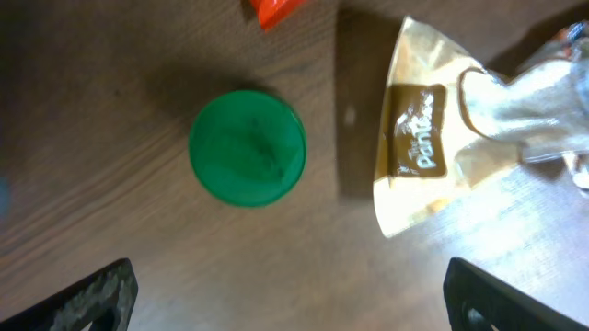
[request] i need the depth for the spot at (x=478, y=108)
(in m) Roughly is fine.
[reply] 0.21 m.
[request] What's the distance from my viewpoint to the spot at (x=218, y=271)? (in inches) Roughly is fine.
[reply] 11 in.
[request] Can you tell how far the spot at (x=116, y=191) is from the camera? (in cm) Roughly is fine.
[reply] 26 cm.
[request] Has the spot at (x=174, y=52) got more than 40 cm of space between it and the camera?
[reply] No.
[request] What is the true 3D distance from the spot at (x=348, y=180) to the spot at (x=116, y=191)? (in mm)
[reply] 201 mm.
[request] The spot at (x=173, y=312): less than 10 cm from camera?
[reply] No.
